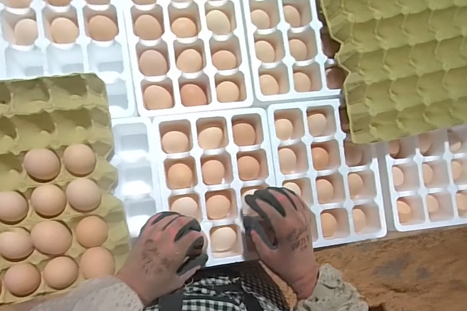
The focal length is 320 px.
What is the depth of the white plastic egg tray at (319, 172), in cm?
55.3
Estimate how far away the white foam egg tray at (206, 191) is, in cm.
53.1
